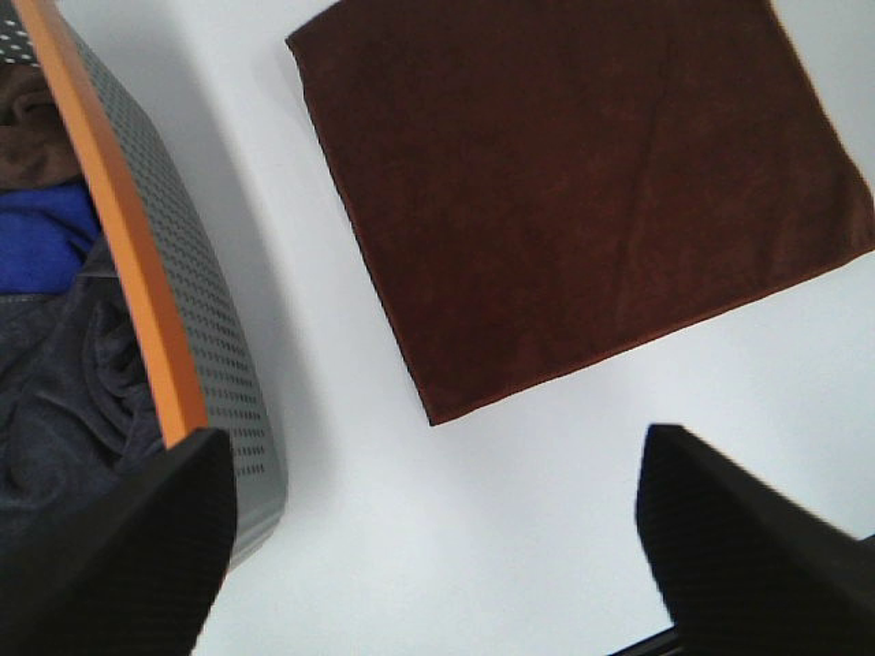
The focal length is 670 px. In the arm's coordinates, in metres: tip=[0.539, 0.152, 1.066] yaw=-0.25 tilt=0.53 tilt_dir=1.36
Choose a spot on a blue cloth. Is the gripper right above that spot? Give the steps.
Blue cloth: at (49, 228)
Spot straight below the gripper: (434, 431)
Error right in the image ≈ -0.236 m
Error up in the image ≈ 0.121 m
Image right, in the arm's axes = (cos(yaw), sin(yaw)) = (cos(-0.25), sin(-0.25)) = (0.969, -0.247)
Image up, in the arm's axes = (-sin(yaw), cos(yaw)) = (0.247, 0.969)
Move = error right * image right + error up * image up = -0.236 * (0.969, -0.247) + 0.121 * (0.247, 0.969) = (-0.199, 0.176) m
Goal = tip + move = (0.539, 0.152) + (-0.199, 0.176) = (0.340, 0.328) m
Length of the move = sqrt((-0.199)^2 + 0.176^2) = 0.266 m
Lined up (within 0.02 m)? 0.266 >= 0.02, so no
